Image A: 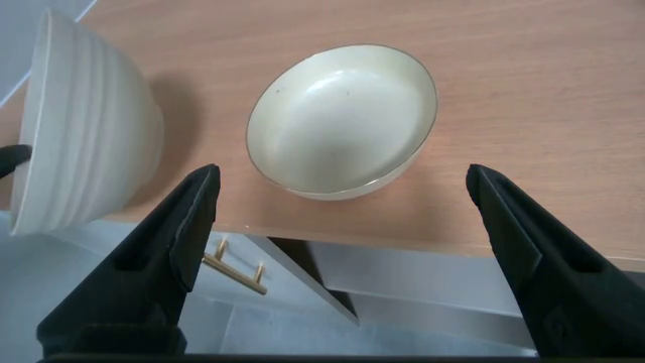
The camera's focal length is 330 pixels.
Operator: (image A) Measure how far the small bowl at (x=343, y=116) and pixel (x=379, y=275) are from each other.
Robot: 372 millimetres.
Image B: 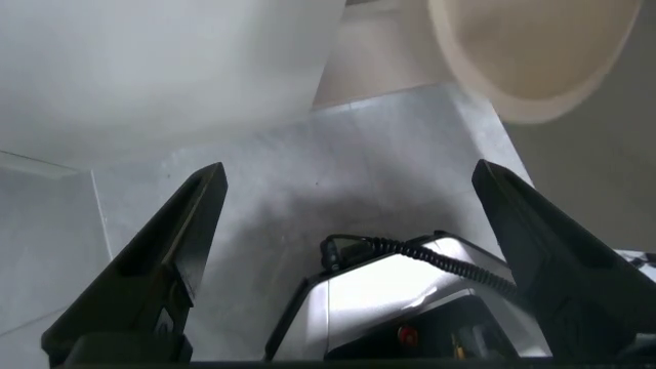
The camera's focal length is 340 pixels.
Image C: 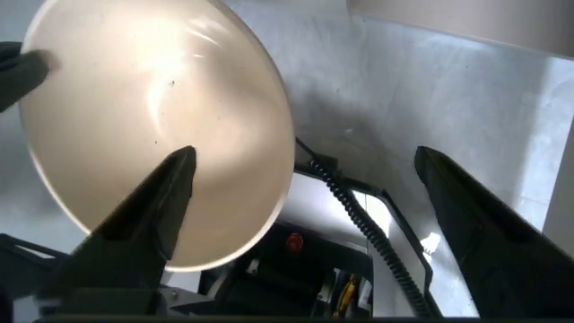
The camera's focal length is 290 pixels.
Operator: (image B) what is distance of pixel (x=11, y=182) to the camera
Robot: 430 millimetres.
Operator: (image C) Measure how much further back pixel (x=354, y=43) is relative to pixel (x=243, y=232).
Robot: 441 millimetres.
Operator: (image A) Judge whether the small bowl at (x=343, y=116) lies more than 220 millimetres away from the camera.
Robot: Yes.
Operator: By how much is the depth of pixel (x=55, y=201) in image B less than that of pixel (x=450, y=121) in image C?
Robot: 87 millimetres.
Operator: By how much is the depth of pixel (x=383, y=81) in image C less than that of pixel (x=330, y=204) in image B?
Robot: 101 millimetres.
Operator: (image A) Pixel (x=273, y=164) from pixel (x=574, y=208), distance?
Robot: 203 millimetres.
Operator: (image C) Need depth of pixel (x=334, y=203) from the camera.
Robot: 494 millimetres.
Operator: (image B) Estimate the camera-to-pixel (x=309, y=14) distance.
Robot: 288 millimetres.
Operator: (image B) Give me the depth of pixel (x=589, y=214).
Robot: 557 millimetres.
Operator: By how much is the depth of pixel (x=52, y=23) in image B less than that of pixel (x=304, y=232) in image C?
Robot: 324 millimetres.
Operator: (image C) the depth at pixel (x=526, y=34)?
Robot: 453 millimetres.
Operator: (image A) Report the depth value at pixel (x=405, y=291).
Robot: 548 millimetres.
